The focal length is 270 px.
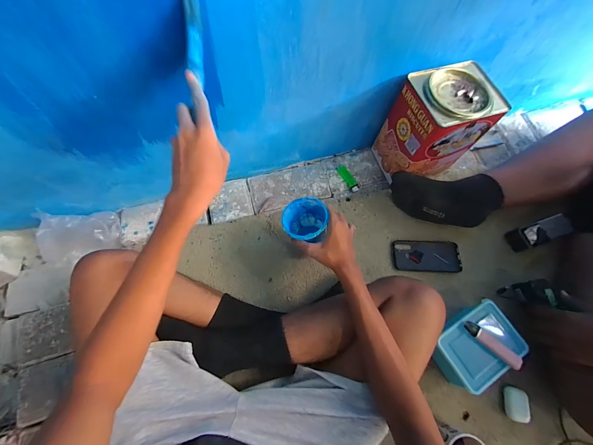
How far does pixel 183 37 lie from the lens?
378 millimetres

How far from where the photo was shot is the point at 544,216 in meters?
0.702

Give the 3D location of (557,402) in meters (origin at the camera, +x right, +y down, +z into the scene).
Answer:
(0.656, 0.453, 0.675)

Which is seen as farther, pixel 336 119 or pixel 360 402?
pixel 336 119

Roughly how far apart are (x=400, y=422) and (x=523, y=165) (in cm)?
78.1

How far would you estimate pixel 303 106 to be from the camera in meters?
0.580

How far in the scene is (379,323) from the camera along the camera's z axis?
0.448m

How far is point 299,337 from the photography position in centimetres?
49.0

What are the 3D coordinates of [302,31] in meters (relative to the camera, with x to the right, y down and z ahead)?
(0.009, -0.303, 0.427)

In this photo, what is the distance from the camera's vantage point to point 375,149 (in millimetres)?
745

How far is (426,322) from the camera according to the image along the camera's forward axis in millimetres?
471

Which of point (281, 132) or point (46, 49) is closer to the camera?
point (46, 49)

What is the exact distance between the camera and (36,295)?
655mm

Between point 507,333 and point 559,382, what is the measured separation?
11.15 inches

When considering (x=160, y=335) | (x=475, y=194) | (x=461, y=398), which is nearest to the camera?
(x=160, y=335)

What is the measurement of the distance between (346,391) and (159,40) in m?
0.601

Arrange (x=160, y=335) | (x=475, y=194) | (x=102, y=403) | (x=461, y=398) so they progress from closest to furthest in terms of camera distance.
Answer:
1. (x=102, y=403)
2. (x=160, y=335)
3. (x=461, y=398)
4. (x=475, y=194)

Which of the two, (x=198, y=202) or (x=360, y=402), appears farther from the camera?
(x=360, y=402)

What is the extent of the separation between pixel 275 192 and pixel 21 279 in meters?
0.664

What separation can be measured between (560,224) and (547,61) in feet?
1.375

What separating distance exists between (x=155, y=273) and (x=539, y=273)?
807mm

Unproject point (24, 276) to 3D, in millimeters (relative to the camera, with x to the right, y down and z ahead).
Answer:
(-677, 135, 670)

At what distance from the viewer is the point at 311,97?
56.2 centimetres
